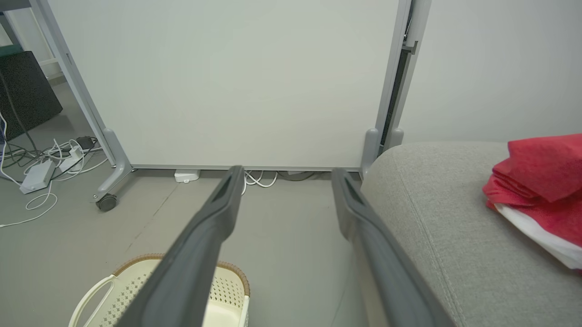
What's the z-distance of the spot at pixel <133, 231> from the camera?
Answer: 70.7 centimetres
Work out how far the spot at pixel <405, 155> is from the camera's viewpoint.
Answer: 41.9 centimetres
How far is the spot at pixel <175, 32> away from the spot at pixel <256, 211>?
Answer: 58.9 centimetres
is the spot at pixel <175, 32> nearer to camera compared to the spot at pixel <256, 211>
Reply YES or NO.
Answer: YES
